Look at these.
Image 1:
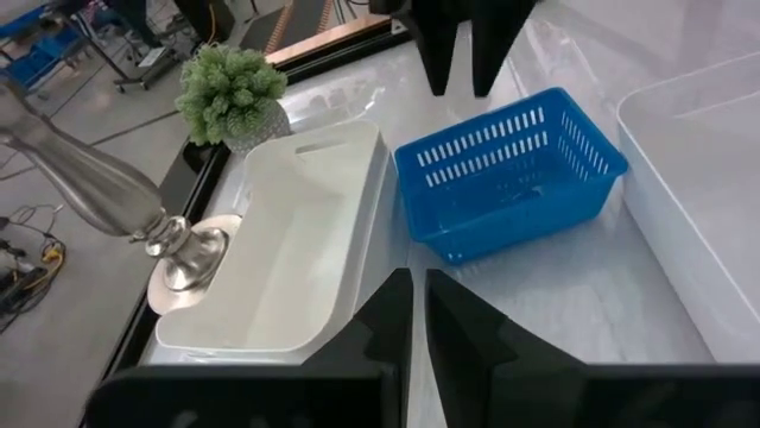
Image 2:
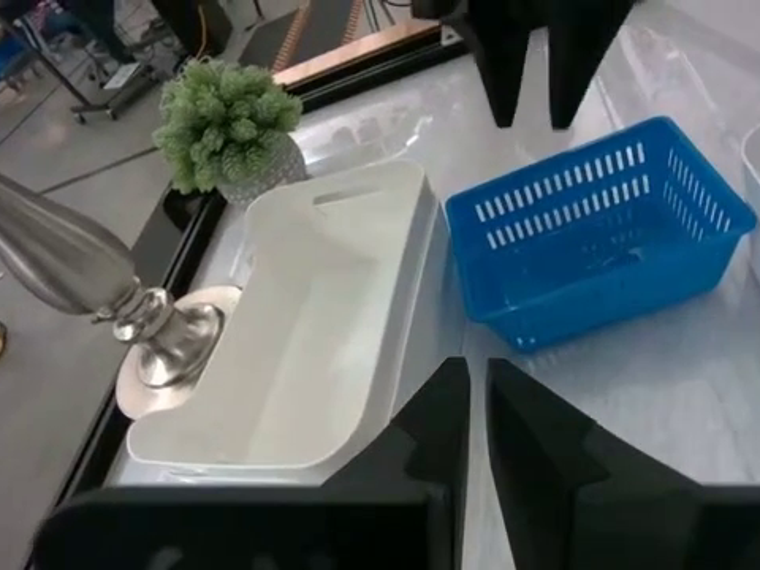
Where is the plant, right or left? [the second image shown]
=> left
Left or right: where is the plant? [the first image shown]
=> left
